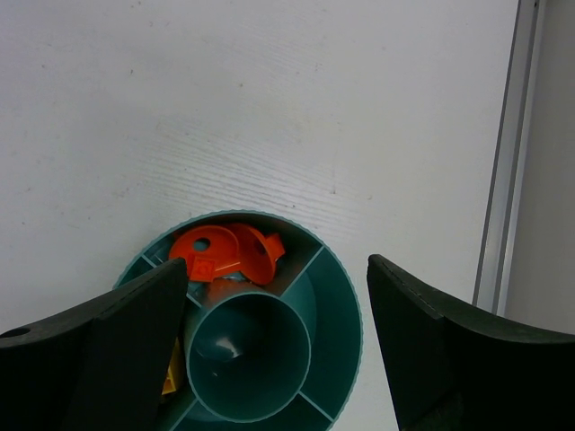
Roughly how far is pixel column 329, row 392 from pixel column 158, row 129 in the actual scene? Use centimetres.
23.1 cm
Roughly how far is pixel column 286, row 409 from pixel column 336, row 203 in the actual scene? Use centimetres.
17.3 cm
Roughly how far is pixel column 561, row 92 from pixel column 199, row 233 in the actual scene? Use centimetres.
46.0 cm
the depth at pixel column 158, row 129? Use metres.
0.281 m
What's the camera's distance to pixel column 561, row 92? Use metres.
0.423 m
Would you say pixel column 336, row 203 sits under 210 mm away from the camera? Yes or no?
No
